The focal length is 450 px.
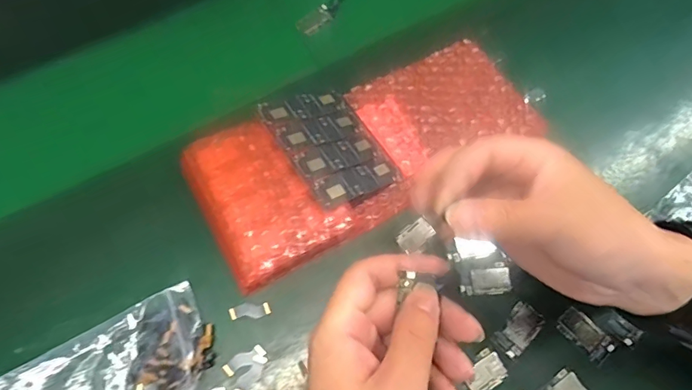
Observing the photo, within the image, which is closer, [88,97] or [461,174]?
[461,174]

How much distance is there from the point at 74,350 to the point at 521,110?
0.379 m

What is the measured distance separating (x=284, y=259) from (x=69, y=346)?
152 millimetres

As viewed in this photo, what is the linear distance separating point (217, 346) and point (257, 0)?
91.1 centimetres

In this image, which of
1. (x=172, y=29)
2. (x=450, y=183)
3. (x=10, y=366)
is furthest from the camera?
(x=172, y=29)

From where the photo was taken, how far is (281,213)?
12.27 inches

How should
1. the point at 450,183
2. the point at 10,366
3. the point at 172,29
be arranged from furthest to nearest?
the point at 172,29, the point at 10,366, the point at 450,183

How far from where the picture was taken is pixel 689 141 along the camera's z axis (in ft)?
1.239

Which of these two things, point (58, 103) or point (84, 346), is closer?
point (84, 346)

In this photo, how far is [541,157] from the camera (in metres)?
0.223

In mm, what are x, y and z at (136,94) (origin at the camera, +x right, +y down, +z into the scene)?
(-567, -271, 1212)

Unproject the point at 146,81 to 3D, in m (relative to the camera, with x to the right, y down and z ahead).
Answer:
(-0.531, -0.302, 1.192)

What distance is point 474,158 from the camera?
21.7cm

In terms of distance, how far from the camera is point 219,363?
29.9cm

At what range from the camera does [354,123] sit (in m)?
0.365

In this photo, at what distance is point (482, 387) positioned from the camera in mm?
299

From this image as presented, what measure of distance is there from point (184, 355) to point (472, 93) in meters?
0.301

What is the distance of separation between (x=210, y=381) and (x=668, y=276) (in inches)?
10.76

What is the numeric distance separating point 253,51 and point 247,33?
0.046m

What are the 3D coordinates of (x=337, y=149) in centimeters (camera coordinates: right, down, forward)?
(-0.6, -3.5, 34.1)

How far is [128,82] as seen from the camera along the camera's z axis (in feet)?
3.923

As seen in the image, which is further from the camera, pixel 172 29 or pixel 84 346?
pixel 172 29

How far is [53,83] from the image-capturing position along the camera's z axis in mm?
1084
